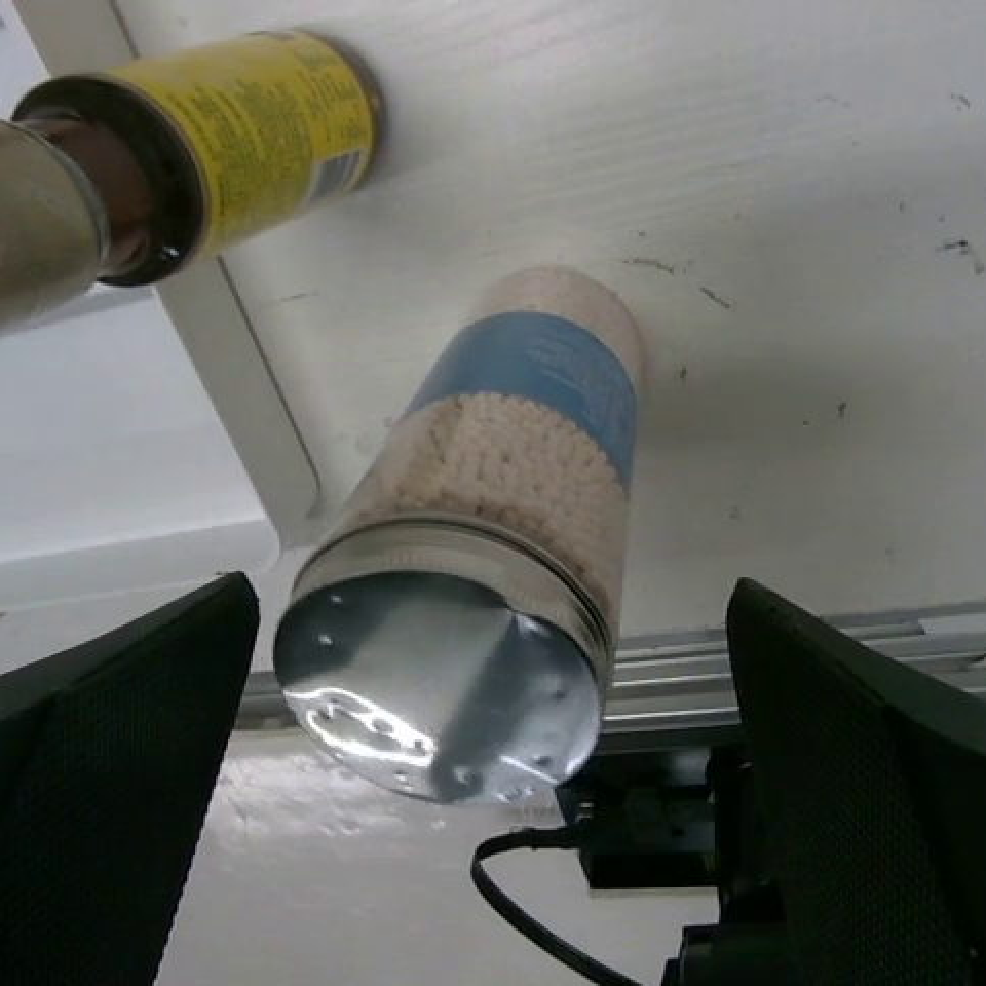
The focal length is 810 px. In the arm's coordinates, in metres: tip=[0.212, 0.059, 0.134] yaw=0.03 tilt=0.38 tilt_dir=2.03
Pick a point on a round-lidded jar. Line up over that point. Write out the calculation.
Round-lidded jar: pixel (448, 627)
Where the gripper would land: (490, 594)
Offset right in the picture ≈ -0.002 m
Offset up in the picture ≈ 0.012 m, ignoring height (the point only appears below the landing spot because of the viewpoint)
Picture right, in the arm's axes = (cos(yaw), sin(yaw)) = (cos(0.03), sin(0.03)) = (1.000, 0.030)
Picture up, in the arm's axes = (-sin(yaw), cos(yaw)) = (-0.030, 1.000)
Move = offset right × picture right + offset up × picture up = -0.002 × (1.000, 0.030) + 0.012 × (-0.030, 1.000) = (-0.002, 0.012) m
New position = tip + move = (0.212, 0.059) + (-0.002, 0.012) = (0.210, 0.071) m
Distance to move = √((-0.002)² + 0.012²) = 0.012 m
Lined up already (within 0.02 m)? 0.012 < 0.02, so yes
